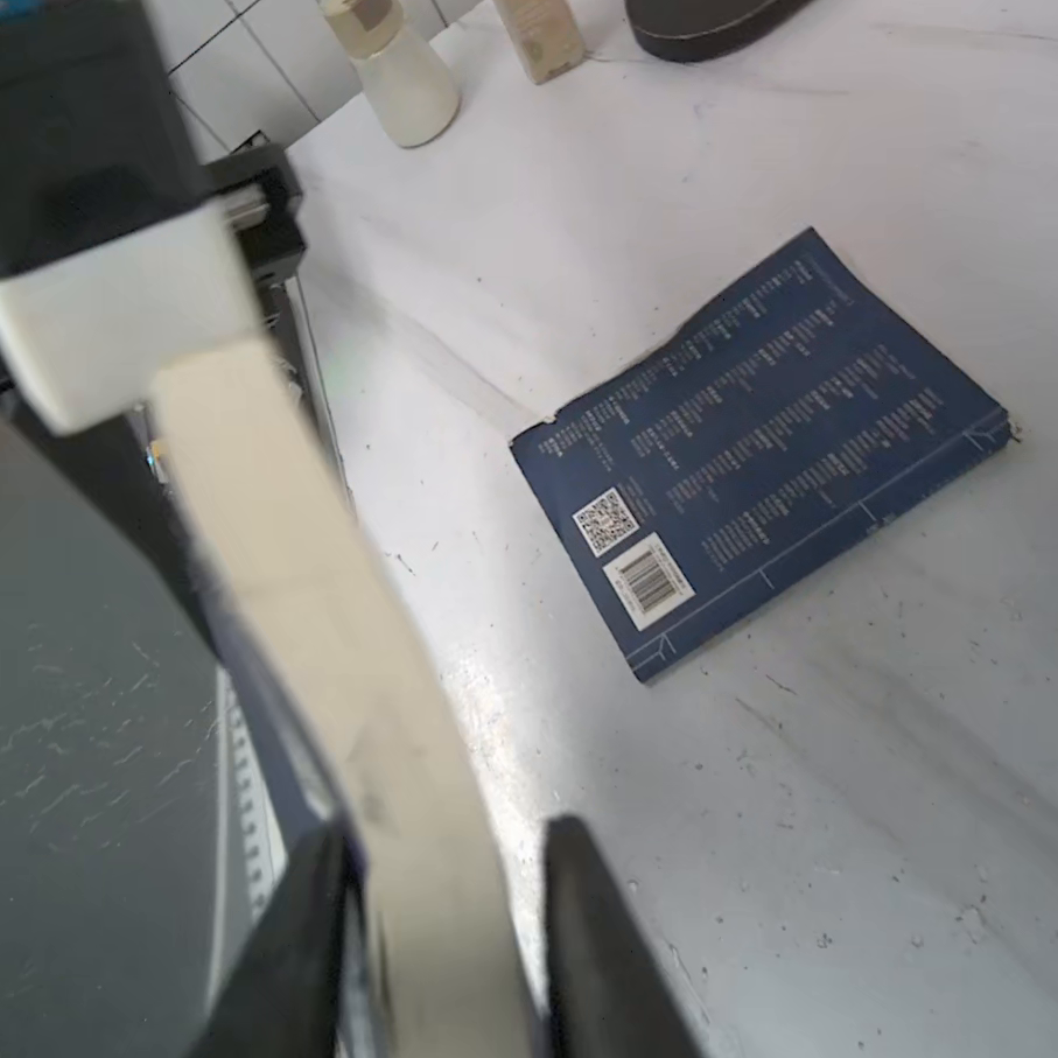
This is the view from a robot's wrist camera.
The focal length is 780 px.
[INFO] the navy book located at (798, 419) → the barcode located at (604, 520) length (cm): 10
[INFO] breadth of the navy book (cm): 13
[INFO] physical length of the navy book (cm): 18
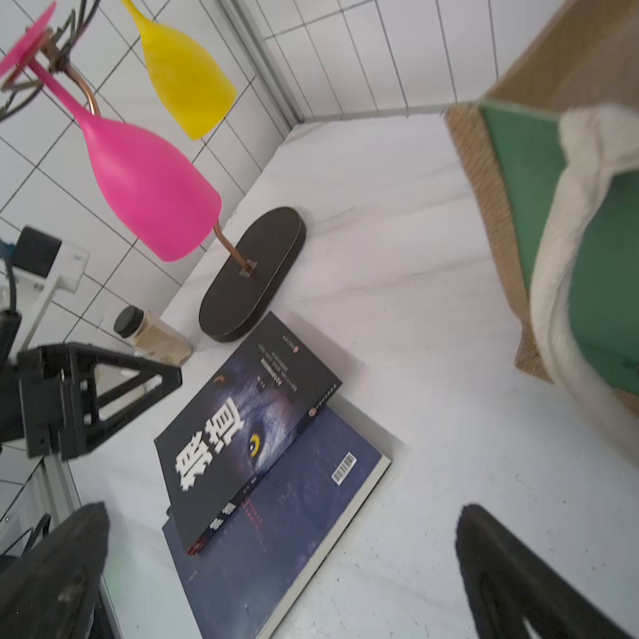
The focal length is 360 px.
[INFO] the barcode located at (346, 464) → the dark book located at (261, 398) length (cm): 11
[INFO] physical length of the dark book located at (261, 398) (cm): 21
